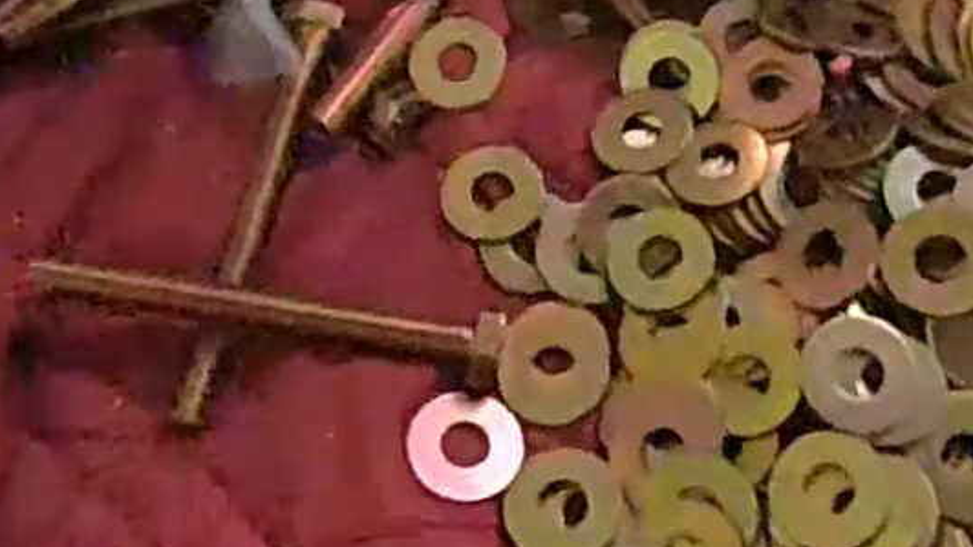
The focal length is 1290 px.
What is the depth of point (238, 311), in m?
0.280
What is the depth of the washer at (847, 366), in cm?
27.3
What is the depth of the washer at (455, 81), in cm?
32.8
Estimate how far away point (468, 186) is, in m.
0.307
